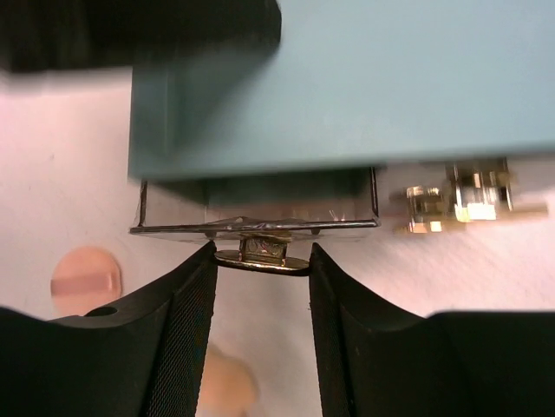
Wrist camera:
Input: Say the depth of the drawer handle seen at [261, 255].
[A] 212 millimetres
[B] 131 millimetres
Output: [B] 131 millimetres
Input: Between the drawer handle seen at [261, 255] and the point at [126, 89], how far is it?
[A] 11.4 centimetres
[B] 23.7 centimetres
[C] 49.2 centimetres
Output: [B] 23.7 centimetres
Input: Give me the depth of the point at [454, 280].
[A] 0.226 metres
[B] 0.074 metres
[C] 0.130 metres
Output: [A] 0.226 metres
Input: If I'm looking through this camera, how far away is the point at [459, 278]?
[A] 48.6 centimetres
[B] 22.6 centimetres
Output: [B] 22.6 centimetres
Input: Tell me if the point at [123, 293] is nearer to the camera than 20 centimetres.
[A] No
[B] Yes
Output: [A] No
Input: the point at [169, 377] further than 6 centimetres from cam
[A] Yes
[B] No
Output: [A] Yes
